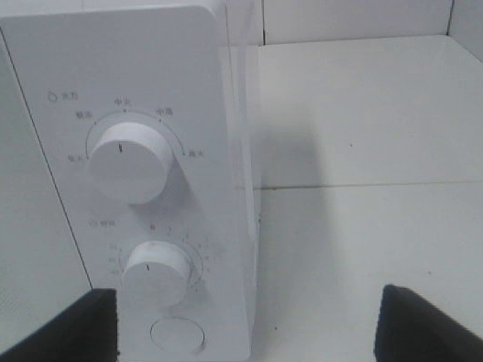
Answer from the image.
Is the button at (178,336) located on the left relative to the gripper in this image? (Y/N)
Y
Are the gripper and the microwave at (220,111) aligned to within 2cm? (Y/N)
N
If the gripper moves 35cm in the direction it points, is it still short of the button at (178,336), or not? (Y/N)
N
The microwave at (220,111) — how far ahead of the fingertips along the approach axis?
11.3cm
